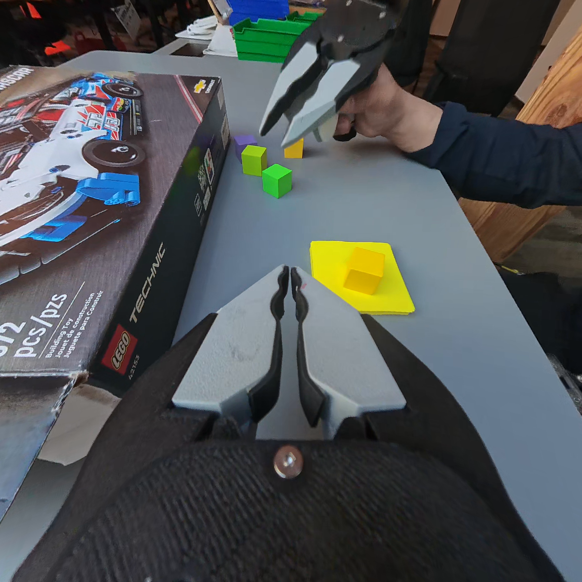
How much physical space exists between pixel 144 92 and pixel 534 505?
1.582 feet

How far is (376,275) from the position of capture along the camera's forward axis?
0.184 m

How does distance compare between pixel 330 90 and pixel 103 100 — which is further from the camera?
pixel 103 100

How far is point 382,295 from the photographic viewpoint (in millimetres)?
204

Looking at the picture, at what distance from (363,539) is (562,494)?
187mm

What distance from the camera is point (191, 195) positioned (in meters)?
0.213

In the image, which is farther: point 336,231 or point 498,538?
point 336,231

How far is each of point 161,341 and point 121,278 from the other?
5.6 cm

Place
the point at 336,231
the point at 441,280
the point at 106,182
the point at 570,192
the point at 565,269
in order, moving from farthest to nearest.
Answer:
the point at 565,269 > the point at 570,192 > the point at 336,231 > the point at 441,280 > the point at 106,182

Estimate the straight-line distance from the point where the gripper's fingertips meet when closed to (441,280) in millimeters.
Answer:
160

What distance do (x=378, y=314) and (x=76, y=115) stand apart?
0.348 m

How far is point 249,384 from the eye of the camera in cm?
6.9

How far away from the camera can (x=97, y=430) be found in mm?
131

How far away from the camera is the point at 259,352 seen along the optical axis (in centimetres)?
7.9

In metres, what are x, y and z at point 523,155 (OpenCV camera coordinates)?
(0.301, -0.176, 0.317)

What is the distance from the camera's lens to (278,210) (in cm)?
27.9

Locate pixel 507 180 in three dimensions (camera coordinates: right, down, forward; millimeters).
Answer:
(293, -150, 331)

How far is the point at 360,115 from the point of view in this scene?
298 millimetres

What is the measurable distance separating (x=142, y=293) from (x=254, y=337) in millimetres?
95

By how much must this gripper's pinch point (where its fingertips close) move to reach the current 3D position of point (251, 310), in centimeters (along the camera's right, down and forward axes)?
(-1.6, 2.3, -5.5)

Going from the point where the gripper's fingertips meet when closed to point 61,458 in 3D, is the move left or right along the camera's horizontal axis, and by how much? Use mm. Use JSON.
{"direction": "left", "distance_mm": 117}

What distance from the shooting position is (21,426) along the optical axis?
0.086m

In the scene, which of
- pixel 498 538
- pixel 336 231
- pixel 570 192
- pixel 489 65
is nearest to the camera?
pixel 498 538

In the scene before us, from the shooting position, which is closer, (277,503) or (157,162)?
(277,503)

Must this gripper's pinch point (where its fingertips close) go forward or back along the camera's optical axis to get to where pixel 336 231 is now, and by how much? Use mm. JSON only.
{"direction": "forward", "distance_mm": 110}

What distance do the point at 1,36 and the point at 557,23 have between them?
5.643 m

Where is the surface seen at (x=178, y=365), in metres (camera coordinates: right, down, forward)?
(-0.035, 0.023, 0.075)
